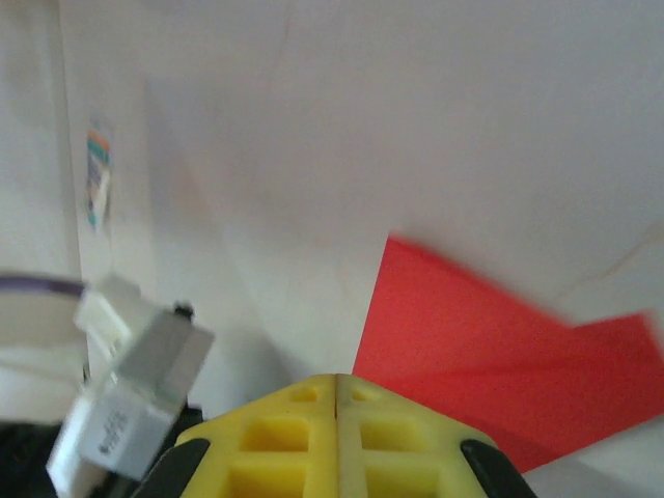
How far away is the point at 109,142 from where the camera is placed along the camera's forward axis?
43.4 centimetres

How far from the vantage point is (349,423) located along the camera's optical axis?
69 millimetres

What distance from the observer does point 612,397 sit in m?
0.099

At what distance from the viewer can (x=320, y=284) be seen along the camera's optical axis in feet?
0.600

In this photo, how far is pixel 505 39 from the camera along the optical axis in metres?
0.111

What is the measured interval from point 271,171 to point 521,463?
15.8 cm

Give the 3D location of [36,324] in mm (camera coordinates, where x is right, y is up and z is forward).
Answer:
(-453, -116, 623)

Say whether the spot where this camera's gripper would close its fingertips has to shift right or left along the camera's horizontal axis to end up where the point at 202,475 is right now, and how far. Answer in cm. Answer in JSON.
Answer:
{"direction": "left", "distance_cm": 1.9}

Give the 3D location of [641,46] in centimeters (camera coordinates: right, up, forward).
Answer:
(6.9, 4.5, 8.9)

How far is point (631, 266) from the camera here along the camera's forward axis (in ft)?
0.309

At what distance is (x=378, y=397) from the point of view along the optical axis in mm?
79

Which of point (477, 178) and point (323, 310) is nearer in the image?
point (477, 178)

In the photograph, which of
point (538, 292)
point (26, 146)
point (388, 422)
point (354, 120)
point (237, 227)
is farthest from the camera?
point (26, 146)

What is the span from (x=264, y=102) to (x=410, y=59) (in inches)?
3.58

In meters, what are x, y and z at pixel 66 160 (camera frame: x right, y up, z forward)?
(-0.409, 0.138, 0.627)

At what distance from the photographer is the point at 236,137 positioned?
0.228 metres

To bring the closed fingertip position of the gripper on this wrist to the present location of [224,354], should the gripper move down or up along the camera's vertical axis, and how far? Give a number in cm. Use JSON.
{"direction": "down", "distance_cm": 3.5}

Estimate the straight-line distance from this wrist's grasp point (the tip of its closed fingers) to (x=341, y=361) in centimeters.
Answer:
8.4

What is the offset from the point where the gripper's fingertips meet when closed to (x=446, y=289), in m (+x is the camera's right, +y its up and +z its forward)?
(0.037, 0.020, 0.038)

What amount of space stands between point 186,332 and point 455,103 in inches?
4.73

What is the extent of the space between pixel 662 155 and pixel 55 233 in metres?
0.737

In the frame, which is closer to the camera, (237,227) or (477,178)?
(477,178)

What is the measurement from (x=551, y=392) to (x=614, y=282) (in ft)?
0.114

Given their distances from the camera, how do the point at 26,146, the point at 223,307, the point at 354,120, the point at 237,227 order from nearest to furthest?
the point at 354,120 → the point at 237,227 → the point at 223,307 → the point at 26,146

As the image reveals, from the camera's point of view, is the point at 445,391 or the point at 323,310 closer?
the point at 445,391

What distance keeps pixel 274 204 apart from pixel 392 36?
9.6 centimetres

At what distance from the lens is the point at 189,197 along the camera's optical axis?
285mm
